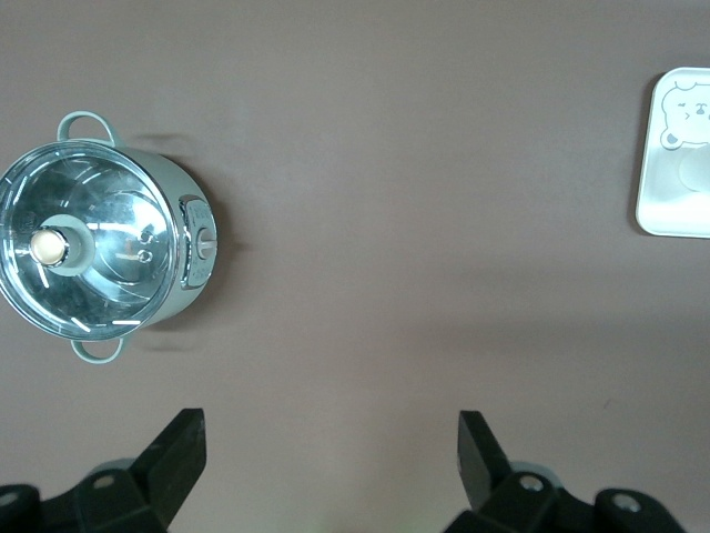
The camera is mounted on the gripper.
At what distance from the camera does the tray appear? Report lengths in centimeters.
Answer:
58.9 cm
